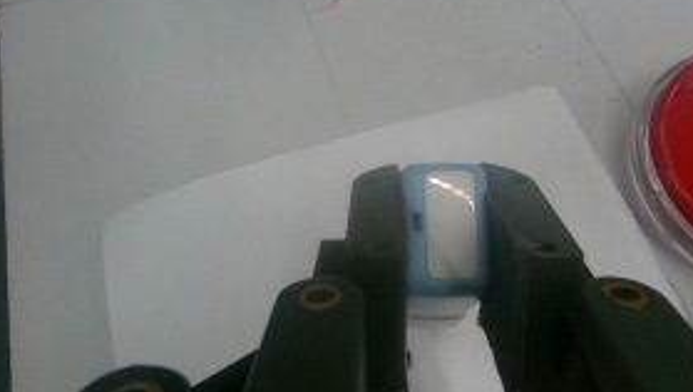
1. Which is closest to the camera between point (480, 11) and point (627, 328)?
Point (627, 328)
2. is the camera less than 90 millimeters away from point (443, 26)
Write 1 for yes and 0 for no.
0
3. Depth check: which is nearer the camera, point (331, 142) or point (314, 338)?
Point (314, 338)
